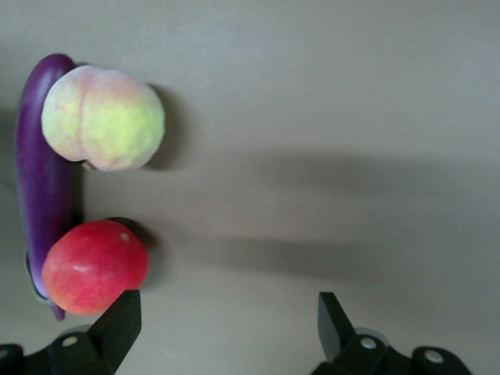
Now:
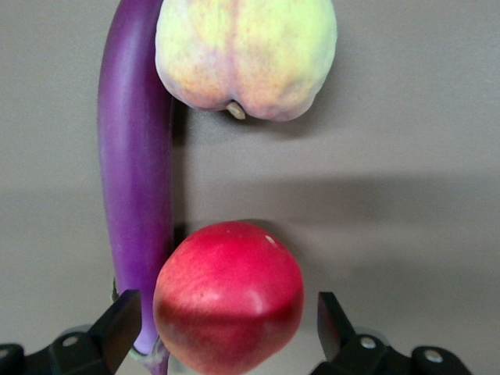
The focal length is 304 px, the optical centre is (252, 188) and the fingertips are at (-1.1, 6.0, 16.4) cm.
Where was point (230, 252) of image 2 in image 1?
[90, 243]
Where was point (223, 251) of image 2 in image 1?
[86, 242]
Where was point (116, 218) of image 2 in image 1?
[26, 212]
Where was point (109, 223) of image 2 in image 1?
[22, 214]
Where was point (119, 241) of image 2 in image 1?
[28, 226]
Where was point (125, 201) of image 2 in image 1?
[31, 202]
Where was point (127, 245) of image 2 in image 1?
[34, 229]
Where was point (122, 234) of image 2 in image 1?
[30, 223]
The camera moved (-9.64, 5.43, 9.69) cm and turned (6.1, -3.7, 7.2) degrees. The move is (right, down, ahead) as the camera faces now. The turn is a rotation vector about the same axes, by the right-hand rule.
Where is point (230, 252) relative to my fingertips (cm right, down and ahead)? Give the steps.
In image 1: (90, 243)
Lens distortion: small
With the camera's turn undone = (90, 243) rotated by (-6.1, 3.7, -7.2) degrees = (120, 294)
Shift in x = 120 - 230 = -110 px
Pixels from centre = 120 - 252 = -132 px
Depth = (focal length · move right - pixels from centre · move ahead) / shift = (304 · (-9.64) - (-132) · 9.69) / (-110) = (-2930.56 - (-1279.08)) / (-110) = -1651.48 / (-110) = 15.0 cm
Right of the camera = (x - centre x) · depth / focal length = (230 - 252) · 15.0 / 304 = -1.1 cm
Down from the camera = (y - centre y) · depth / focal length = (252 - 188) · 15.0 / 304 = 3.2 cm
Offset = (right, down, depth) - fingertips = (-1.1, 3.2, 15.0) - (-1.1, 6.0, 16.4) = (0.0, -2.8, -1.4) cm
Between the fingers? no
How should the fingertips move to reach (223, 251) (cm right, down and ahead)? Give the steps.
In image 1: (86, 242)
Lens distortion: small
With the camera's turn undone = (86, 242) rotated by (-6.1, 3.7, -7.2) degrees = (116, 293)
Shift in x = 116 - 223 = -107 px
Pixels from centre = 116 - 252 = -136 px
Depth = (focal length · move right - pixels from centre · move ahead) / shift = (304 · (-9.64) - (-136) · 9.69) / (-107) = (-2930.56 - (-1317.84)) / (-107) = -1612.72 / (-107) = 15.1 cm
Right of the camera = (x - centre x) · depth / focal length = (223 - 252) · 15.1 / 304 = -1.4 cm
Down from the camera = (y - centre y) · depth / focal length = (251 - 188) · 15.1 / 304 = 3.1 cm
Offset = (right, down, depth) - fingertips = (-1.4, 3.1, 15.1) - (-1.1, 6.0, 16.4) = (-0.3, -2.9, -1.3) cm
Between the fingers? no
